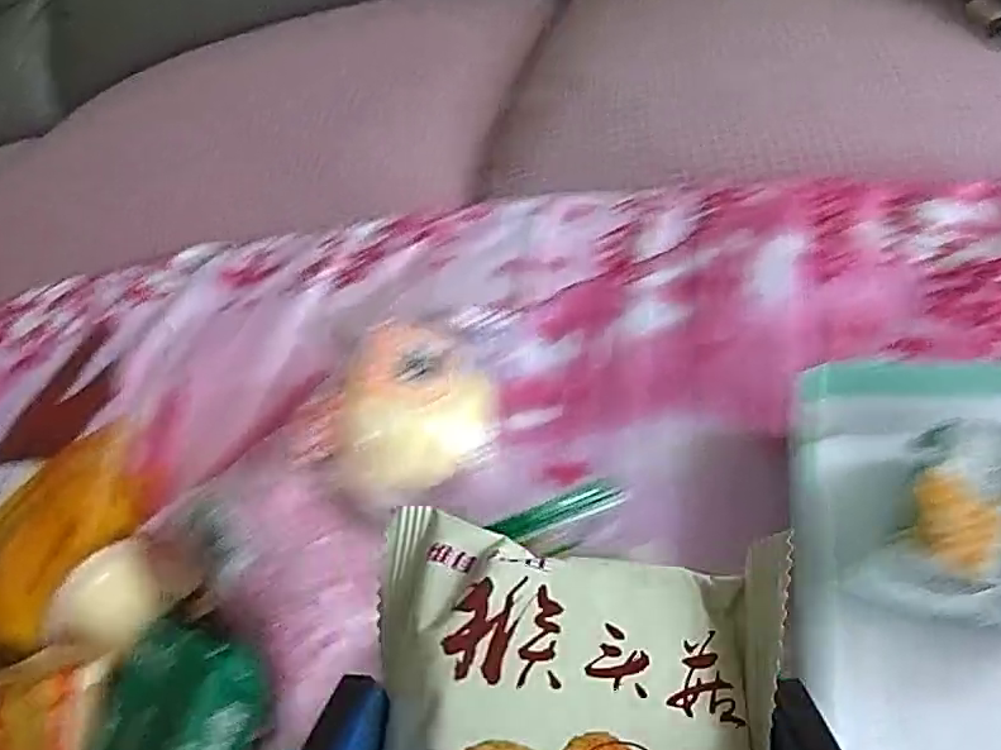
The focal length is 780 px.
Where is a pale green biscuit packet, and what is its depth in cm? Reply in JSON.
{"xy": [584, 719], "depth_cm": 10.5}
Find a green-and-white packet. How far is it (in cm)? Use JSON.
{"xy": [991, 545], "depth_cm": 18.4}
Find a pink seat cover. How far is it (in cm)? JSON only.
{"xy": [424, 100], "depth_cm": 55.4}
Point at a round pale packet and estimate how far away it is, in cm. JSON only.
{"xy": [409, 419], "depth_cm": 24.0}
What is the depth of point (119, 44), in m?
0.845
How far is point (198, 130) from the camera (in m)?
0.598
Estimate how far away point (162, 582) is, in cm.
25.9
